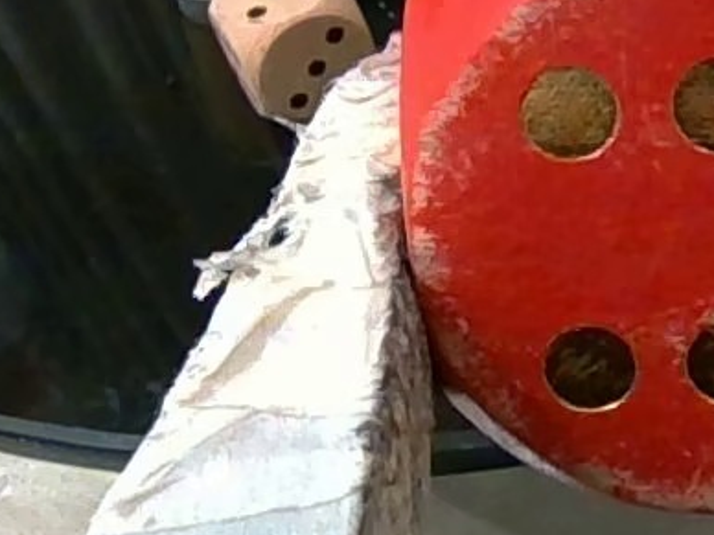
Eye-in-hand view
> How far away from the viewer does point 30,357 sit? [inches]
17.2 inches
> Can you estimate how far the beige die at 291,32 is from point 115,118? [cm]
10.2 centimetres
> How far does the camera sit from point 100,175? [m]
0.495 metres
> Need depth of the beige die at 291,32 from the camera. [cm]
45.2 centimetres
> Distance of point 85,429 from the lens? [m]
0.407 metres
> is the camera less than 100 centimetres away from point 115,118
Yes
